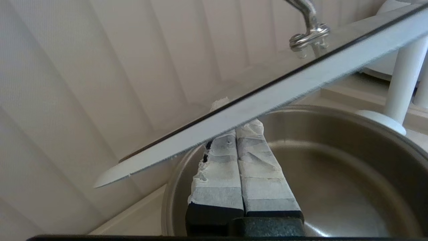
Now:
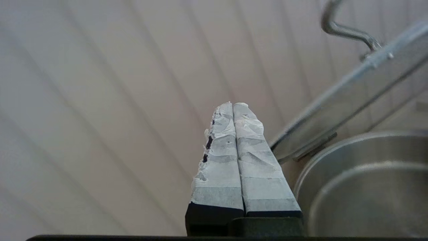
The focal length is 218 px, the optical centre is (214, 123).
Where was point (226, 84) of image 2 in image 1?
[99, 21]
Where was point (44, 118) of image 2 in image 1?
out of view
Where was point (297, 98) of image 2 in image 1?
[201, 63]
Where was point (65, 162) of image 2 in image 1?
out of view
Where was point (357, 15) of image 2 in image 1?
out of view
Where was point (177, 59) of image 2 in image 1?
out of view
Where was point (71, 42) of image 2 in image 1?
out of view
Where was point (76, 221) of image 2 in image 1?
out of view
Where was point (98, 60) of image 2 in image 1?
out of view
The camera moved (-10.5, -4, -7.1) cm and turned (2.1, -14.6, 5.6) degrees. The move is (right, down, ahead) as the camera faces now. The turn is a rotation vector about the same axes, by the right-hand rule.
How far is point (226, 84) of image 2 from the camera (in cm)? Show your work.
In image 1: (99, 21)
Lens distortion: small
With the camera's turn undone = (99, 21) rotated by (-2.1, 14.6, -5.6) degrees = (156, 48)
Parallax in x = 156 - 226 = -70 px
Pixels from centre = 156 - 214 = -58 px
Depth = (focal length · move right - pixels from centre · move ahead) / parallax = (218 · (-10.5) - (-58) · (-7.1)) / (-70) = (-2289 - 411.8) / (-70) = -2700.8 / (-70) = 38.6 cm
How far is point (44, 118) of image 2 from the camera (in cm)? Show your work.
In image 1: out of view, so can't triangulate
Depth ≈ 30.5 cm
